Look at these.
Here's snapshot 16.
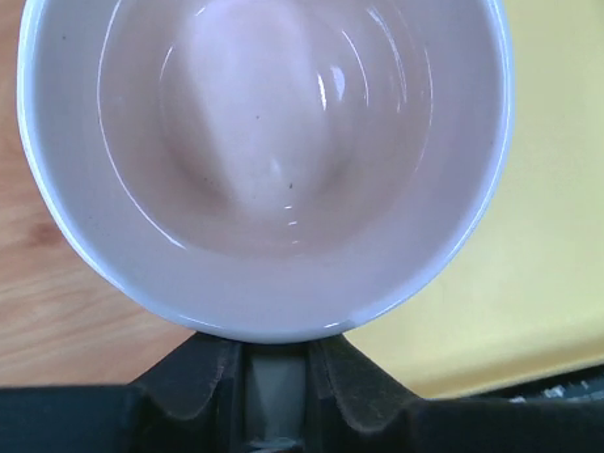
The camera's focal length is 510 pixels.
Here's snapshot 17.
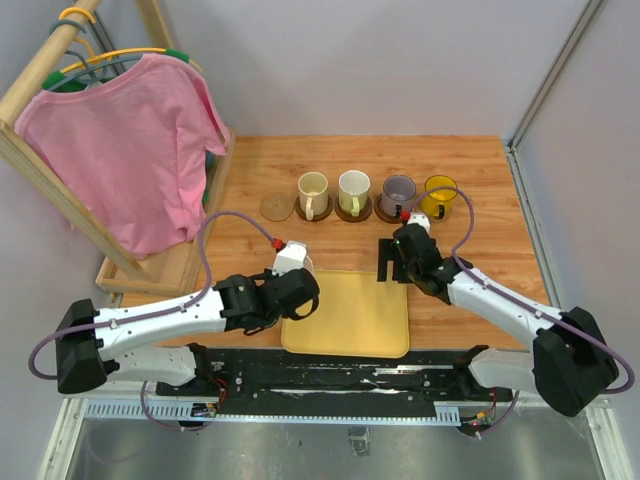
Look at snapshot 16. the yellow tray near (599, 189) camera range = 0.249 m
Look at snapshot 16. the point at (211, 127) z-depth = 0.127 m
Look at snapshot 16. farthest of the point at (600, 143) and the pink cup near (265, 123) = The point at (600, 143)
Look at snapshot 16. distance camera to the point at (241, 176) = 0.129 m
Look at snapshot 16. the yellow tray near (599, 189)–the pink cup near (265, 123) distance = 0.193 m
